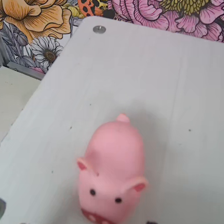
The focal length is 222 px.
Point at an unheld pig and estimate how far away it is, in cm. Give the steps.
Position in the image: (114, 170)
Edge pixels: (78, 175), (144, 167)
Apparent size = √((144 - 78)² + (175 - 167)²) = 66 px
True size ≈ 3.0 cm
Depth = focal length · true size / apparent size = 222 · 3.0 / 66 = 10.1 cm
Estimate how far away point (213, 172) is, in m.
0.12
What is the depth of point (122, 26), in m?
0.21
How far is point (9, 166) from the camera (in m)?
0.13
